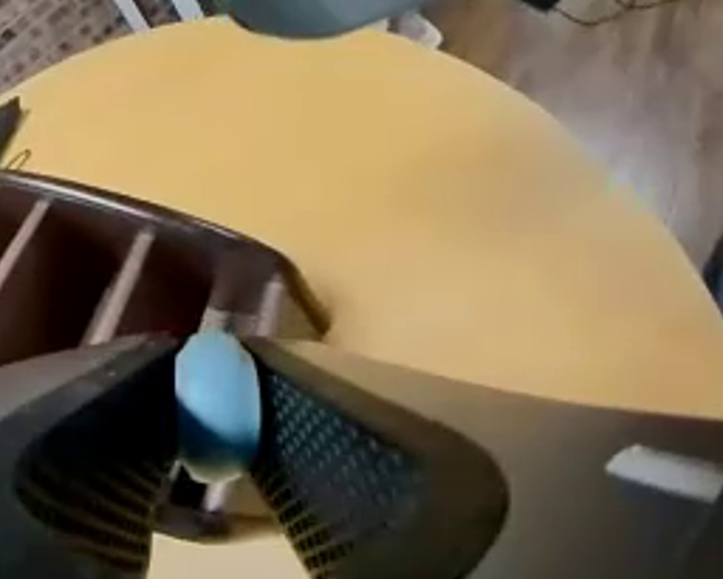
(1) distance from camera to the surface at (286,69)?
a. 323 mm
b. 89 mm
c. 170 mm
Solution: a
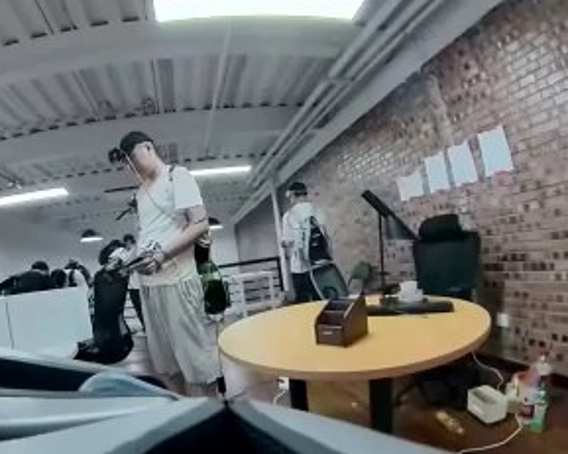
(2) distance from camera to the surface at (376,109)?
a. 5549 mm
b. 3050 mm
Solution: b
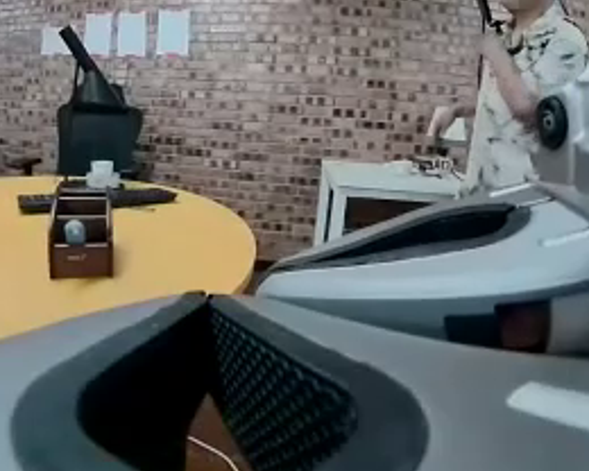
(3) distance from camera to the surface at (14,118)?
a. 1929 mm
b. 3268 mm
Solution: a
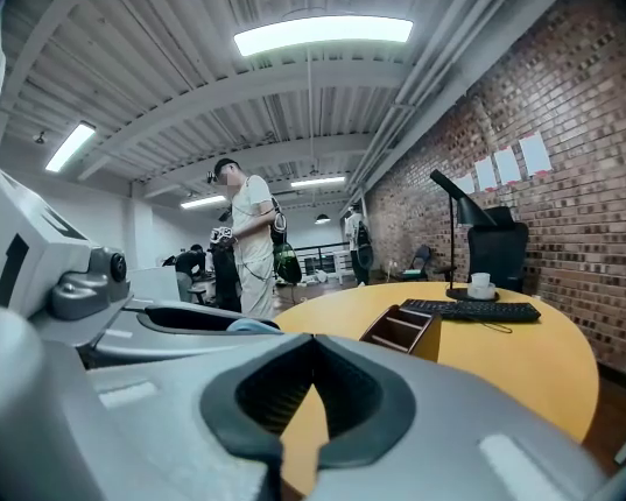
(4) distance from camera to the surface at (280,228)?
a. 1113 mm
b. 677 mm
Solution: a
